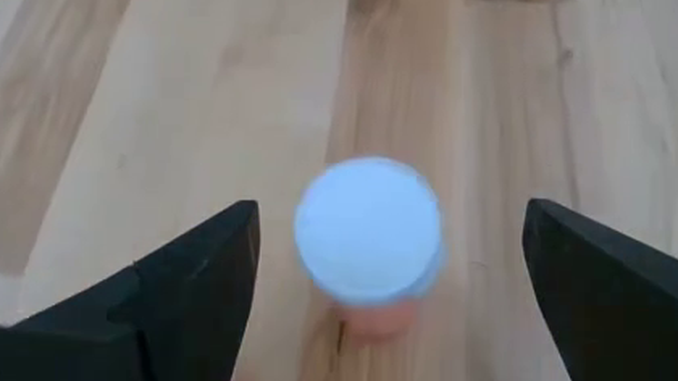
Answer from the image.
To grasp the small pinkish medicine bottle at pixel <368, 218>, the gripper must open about 0.025 m.
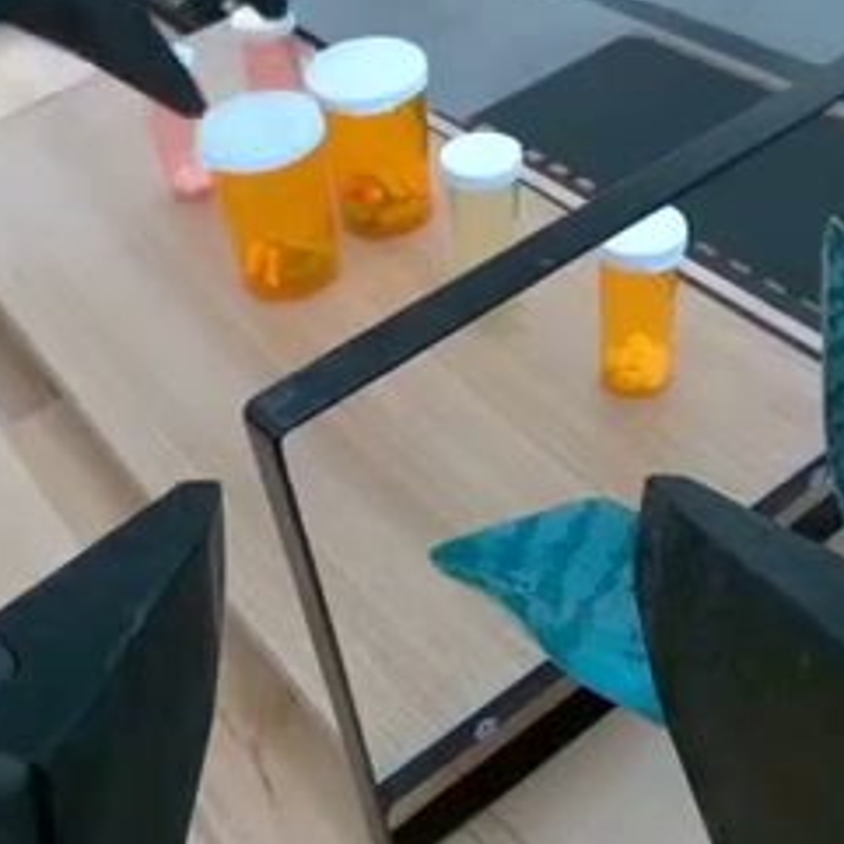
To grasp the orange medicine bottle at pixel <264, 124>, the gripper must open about 0.039 m.
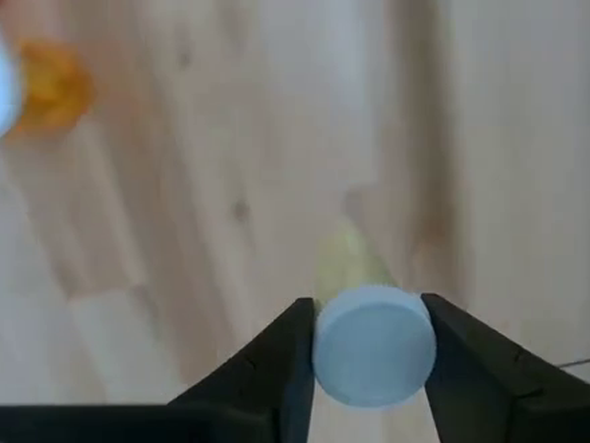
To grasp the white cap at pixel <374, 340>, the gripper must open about 0.024 m.
